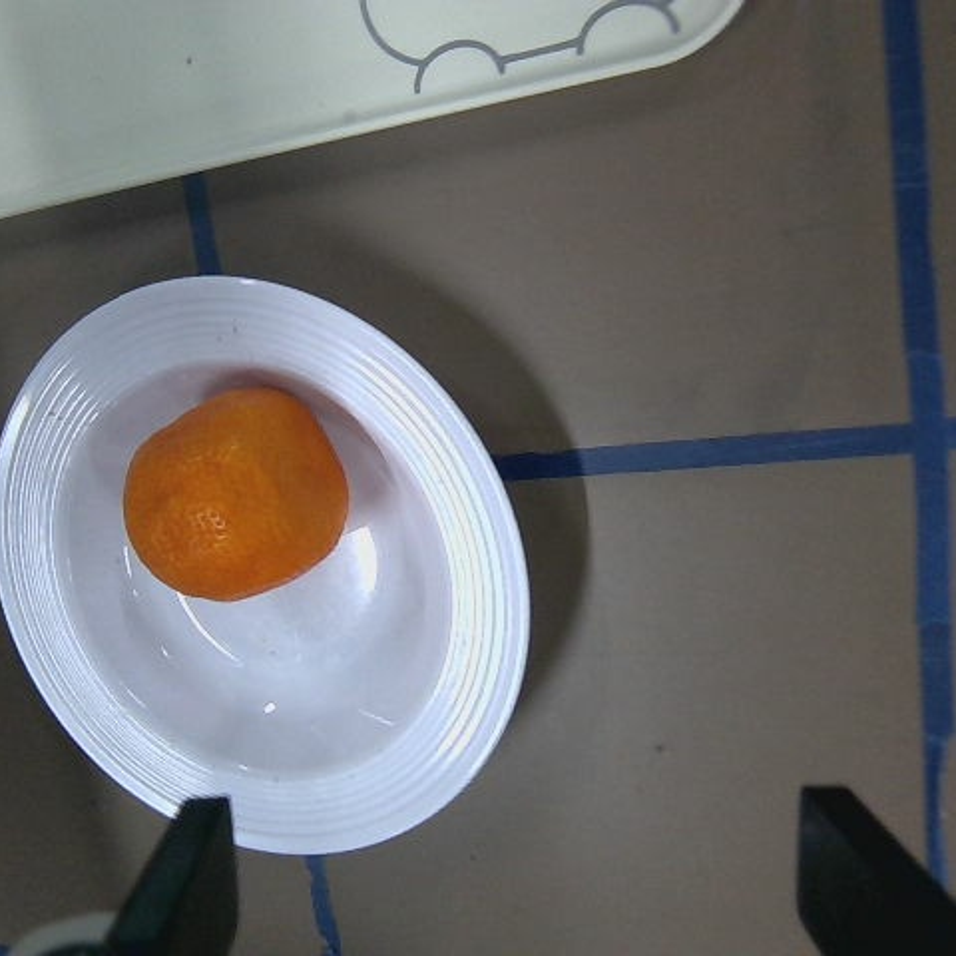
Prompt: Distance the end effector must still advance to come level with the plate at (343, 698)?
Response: about 20.5 cm

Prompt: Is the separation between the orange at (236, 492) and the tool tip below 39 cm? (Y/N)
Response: Y

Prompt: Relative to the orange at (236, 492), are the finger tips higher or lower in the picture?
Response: lower

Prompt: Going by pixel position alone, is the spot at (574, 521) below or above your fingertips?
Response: above

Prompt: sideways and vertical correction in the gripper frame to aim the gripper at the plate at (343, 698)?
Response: 5.2 cm left and 4.9 cm down

